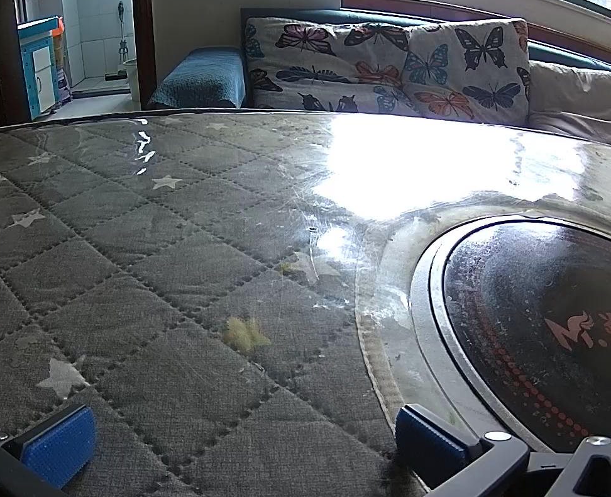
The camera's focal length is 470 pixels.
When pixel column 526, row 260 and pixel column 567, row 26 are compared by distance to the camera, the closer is pixel column 526, row 260.
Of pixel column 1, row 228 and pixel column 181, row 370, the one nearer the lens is pixel column 181, row 370.
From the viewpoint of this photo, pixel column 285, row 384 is 16.8 cm away.
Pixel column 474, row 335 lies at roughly 20.3 cm from the camera.
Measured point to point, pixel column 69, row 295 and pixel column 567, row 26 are 315.2 cm apart.
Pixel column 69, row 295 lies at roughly 20.3 cm from the camera.
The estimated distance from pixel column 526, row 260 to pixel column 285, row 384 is 17.6 cm.
